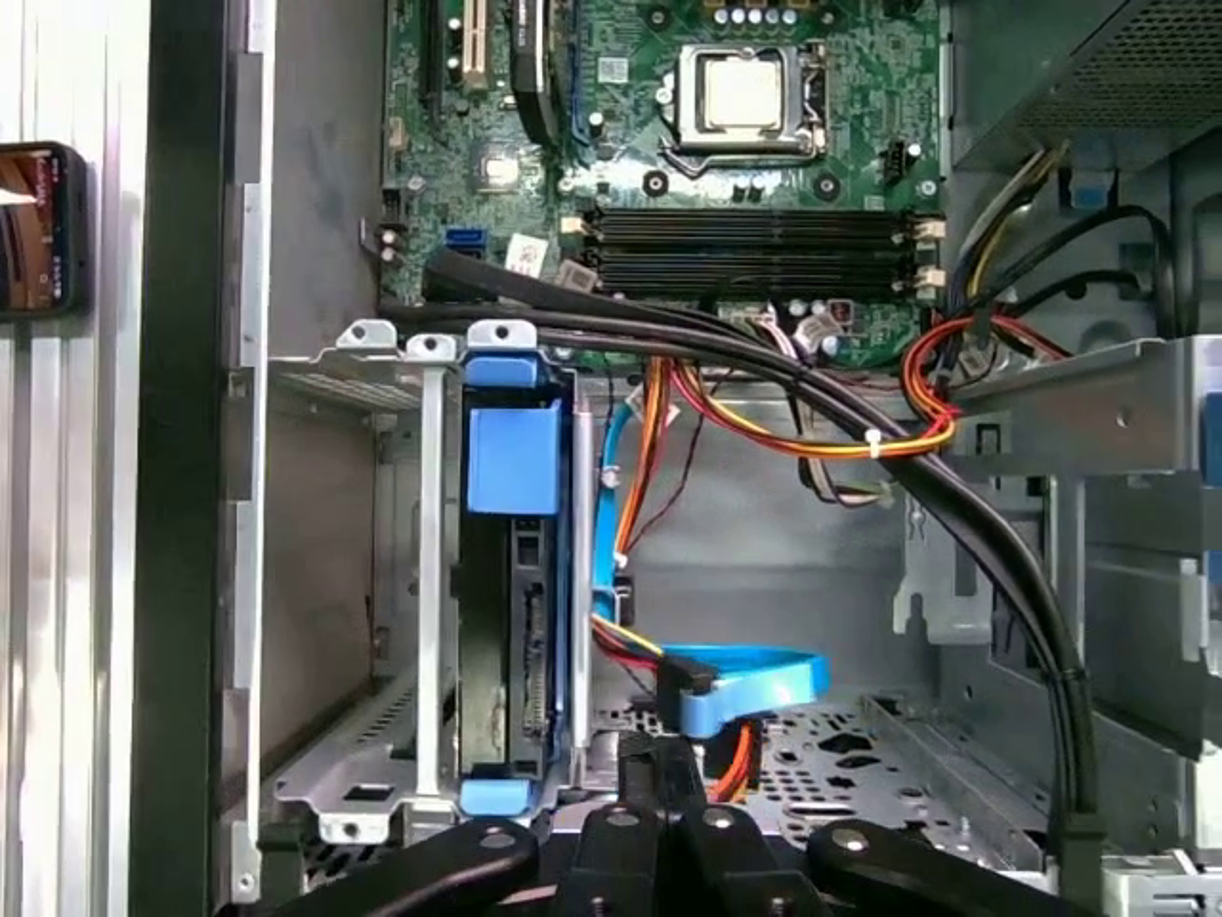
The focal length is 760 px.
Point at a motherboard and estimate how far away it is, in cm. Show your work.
Pixel: (684, 153)
Edge pixels: (384, 184), (940, 184)
Size in pixels = 940 - 384 = 556 px
True size: about 24.3 cm
Distance from the camera = focal length * true size / size in pixels = 760 * 24.3 / 556 = 33.2 cm
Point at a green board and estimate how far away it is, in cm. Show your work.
Pixel: (884, 67)
Edge pixels: (386, 150), (938, 150)
Size in pixels = 938 - 386 = 552 px
True size: about 24.3 cm
Distance from the camera = focal length * true size / size in pixels = 760 * 24.3 / 552 = 33.5 cm
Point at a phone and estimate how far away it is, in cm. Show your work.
Pixel: (44, 176)
Edge pixels: (45, 144), (45, 318)
Size in pixels = 318 - 144 = 174 px
True size: about 7.9 cm
Distance from the camera = focal length * true size / size in pixels = 760 * 7.9 / 174 = 34.5 cm
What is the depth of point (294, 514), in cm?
25.5
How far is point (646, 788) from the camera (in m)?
0.137
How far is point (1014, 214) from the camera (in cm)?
32.1
